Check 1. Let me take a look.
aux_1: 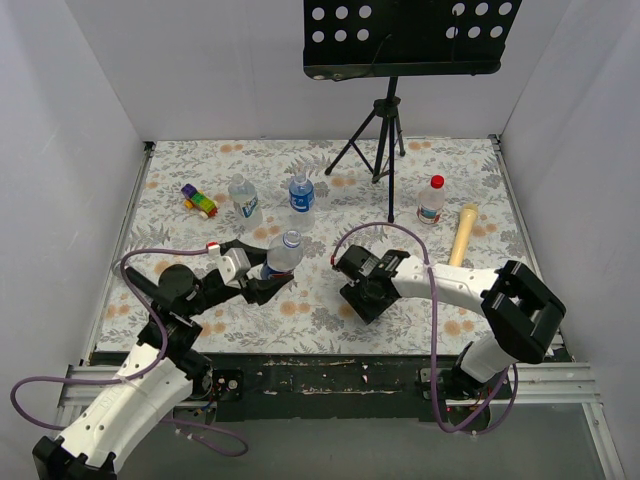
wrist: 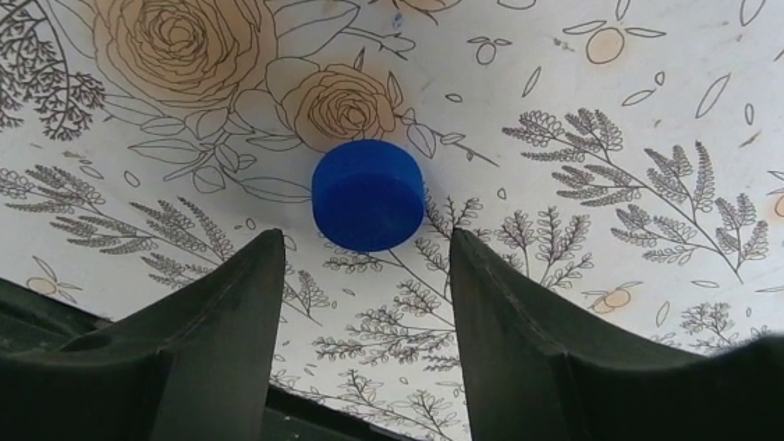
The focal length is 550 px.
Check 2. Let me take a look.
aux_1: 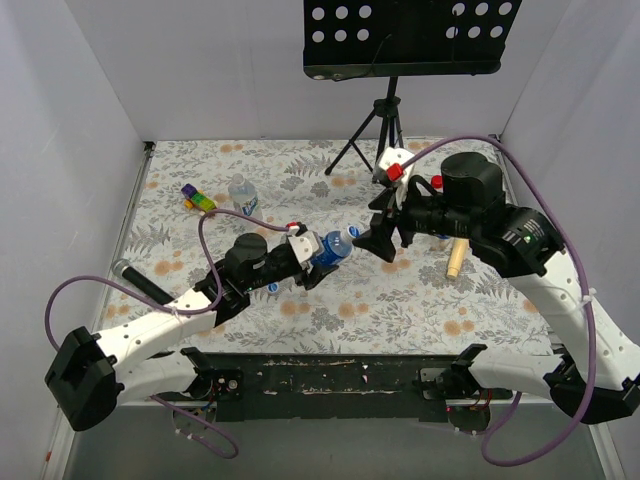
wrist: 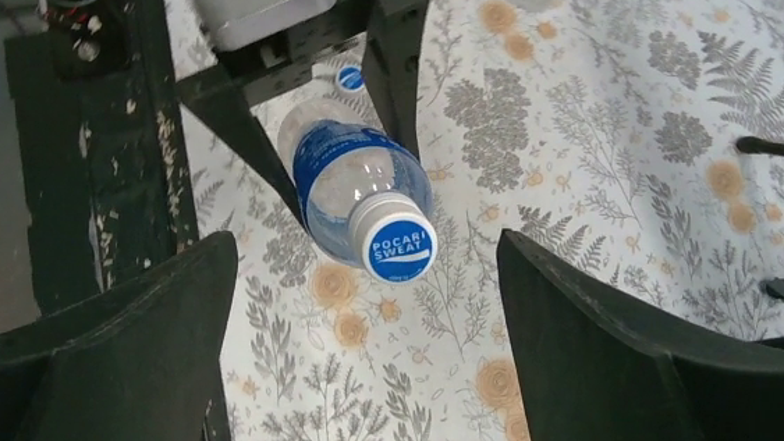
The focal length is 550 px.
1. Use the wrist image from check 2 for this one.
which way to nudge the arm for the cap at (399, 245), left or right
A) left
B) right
B) right
